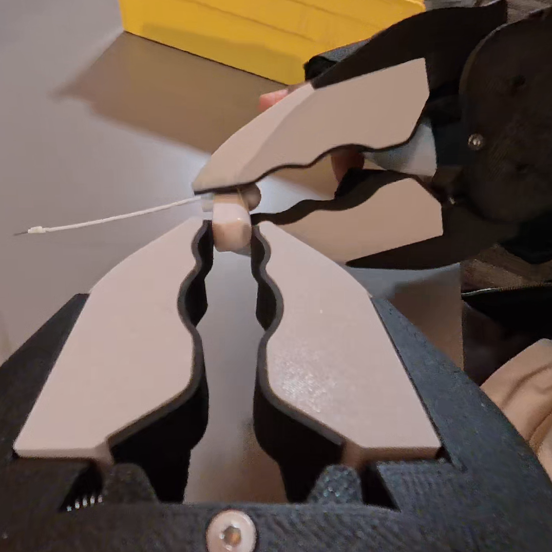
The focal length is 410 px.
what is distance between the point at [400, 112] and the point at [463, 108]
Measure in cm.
2.2
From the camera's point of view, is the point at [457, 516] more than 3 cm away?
yes
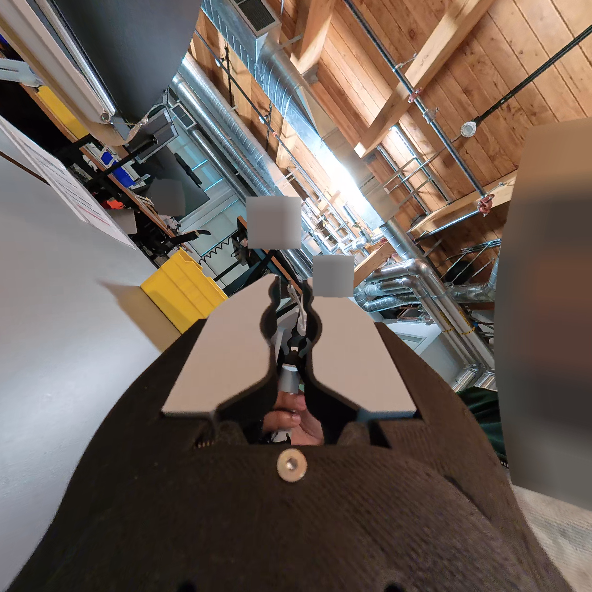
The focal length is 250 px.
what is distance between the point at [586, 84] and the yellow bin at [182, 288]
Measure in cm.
279.0
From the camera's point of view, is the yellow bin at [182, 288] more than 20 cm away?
yes
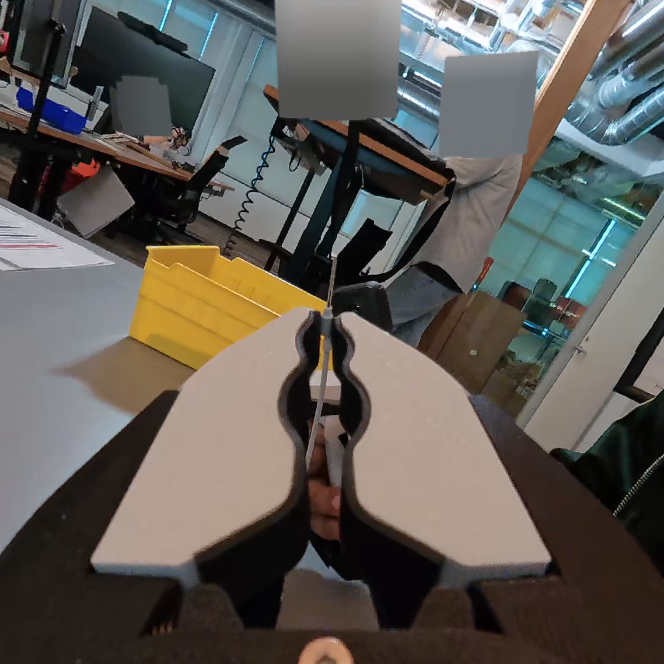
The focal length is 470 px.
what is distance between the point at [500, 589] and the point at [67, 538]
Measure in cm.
6.0
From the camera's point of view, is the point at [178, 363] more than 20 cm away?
yes
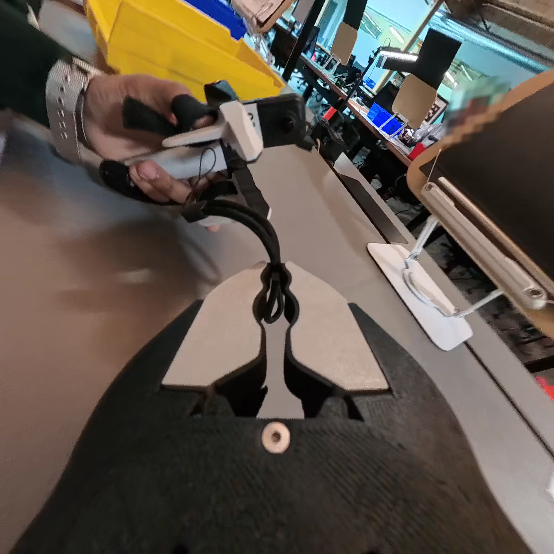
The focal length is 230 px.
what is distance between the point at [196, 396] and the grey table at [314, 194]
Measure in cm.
47.8
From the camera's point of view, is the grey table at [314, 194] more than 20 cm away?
yes
